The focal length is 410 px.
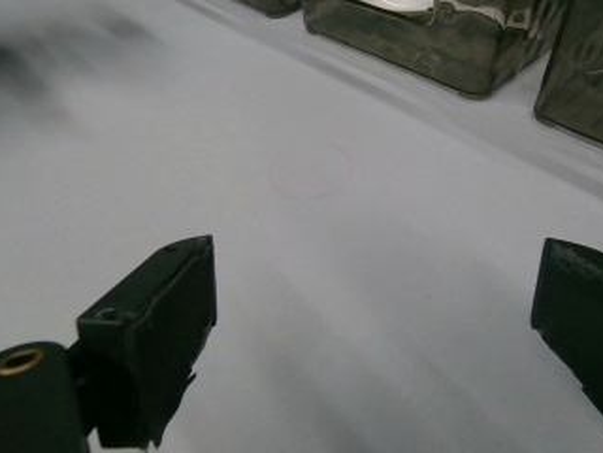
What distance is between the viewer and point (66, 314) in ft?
0.528

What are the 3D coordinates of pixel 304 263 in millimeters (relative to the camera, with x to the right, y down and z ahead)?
(2, 14, 159)

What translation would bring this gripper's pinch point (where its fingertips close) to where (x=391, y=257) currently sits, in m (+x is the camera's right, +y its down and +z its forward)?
(0.017, 0.005, 0.043)

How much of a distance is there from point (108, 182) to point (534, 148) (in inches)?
8.10

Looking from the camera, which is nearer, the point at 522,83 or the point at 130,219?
the point at 130,219

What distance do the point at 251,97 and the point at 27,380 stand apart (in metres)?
0.211

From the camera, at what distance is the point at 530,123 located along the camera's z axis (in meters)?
0.194

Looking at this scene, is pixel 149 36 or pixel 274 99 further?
pixel 149 36

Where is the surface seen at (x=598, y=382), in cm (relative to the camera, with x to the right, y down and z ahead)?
(5.5, 2.9, 7.2)

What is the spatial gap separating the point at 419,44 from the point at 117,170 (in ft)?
0.567

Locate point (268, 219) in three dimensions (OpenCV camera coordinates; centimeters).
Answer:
(-1.4, -0.3, 17.7)

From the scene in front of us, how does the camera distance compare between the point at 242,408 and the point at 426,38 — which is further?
the point at 426,38

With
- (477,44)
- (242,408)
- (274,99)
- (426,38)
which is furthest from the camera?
(274,99)

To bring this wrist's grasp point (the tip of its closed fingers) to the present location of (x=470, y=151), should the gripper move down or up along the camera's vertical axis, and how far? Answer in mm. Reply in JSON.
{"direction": "up", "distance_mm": 42}

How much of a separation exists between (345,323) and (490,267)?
0.057m

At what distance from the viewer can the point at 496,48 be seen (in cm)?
19.3

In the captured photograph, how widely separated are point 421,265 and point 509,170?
2.62 inches

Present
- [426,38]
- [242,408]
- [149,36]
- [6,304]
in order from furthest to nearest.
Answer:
[149,36] > [426,38] > [6,304] > [242,408]

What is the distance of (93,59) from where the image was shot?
12.12 inches

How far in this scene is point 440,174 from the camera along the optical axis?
0.180 metres

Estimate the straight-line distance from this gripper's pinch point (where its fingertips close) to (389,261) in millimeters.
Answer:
46

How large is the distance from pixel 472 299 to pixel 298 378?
6.5 cm

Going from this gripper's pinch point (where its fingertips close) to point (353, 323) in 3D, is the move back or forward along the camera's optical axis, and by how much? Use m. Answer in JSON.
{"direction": "forward", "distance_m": 0.028}

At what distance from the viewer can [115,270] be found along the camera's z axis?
17.1 cm

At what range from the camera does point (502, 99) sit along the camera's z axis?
0.690 feet

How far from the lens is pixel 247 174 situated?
19.9cm

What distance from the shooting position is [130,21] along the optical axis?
0.346 metres
